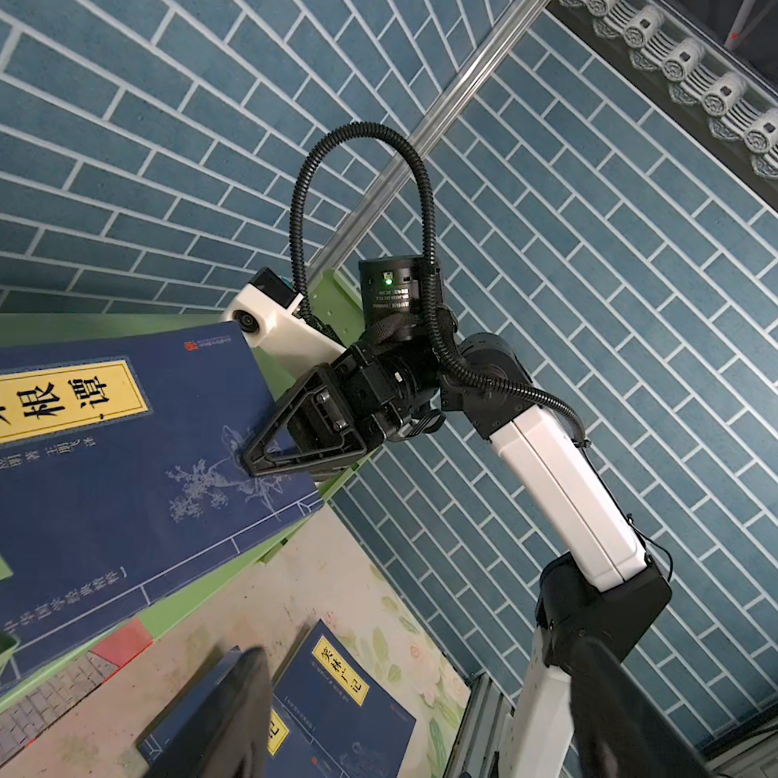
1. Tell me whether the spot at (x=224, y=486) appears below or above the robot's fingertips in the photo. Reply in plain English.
The spot at (x=224, y=486) appears above the robot's fingertips in the photo.
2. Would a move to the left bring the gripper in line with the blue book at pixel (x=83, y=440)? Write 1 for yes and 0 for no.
1
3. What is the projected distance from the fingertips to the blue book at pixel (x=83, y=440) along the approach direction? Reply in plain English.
0.144 metres.
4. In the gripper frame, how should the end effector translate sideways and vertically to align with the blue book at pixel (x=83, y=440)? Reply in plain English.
It's 0.161 metres left and 0.045 metres down in the gripper's frame.
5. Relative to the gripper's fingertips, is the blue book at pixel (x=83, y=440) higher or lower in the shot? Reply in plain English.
In the shot, the blue book at pixel (x=83, y=440) appears higher than the gripper's fingertips.
